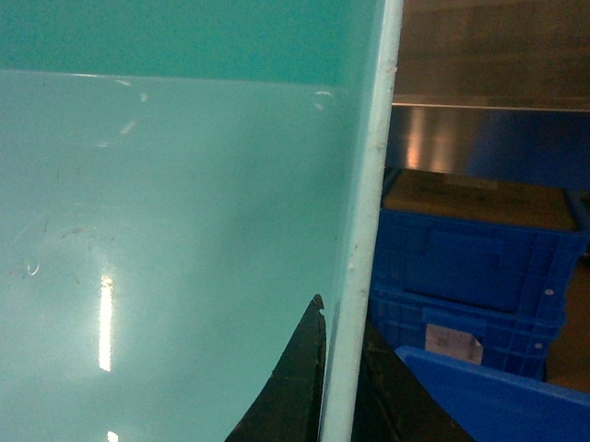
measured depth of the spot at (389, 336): 0.722 m
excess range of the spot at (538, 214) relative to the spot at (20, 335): 0.395 m
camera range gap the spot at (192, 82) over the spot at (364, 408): 0.108 m
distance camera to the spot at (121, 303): 0.169 m
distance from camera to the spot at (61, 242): 0.180 m
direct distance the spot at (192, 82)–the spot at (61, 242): 0.102 m
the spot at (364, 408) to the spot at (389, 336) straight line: 0.690 m
